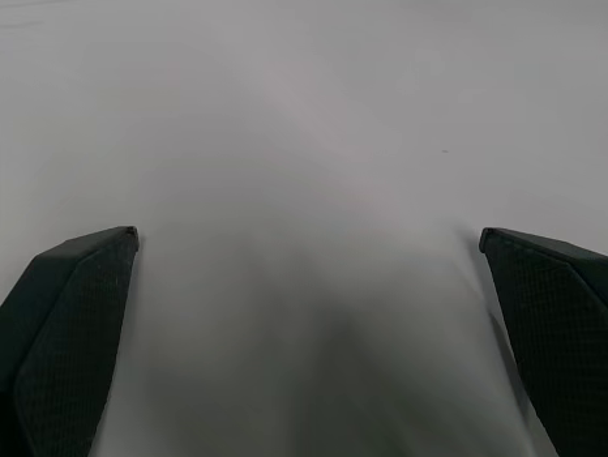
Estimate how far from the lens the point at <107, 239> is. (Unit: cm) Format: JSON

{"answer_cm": 8.1}

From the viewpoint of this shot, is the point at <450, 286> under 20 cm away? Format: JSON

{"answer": true}

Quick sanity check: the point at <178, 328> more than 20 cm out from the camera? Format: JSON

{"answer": false}

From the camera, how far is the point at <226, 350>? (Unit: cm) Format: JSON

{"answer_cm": 9.3}

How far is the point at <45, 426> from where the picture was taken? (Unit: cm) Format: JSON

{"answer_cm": 6.0}

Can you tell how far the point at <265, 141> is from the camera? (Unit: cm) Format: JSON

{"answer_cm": 12.6}

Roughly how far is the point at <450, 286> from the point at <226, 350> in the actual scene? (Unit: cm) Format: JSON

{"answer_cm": 4.6}

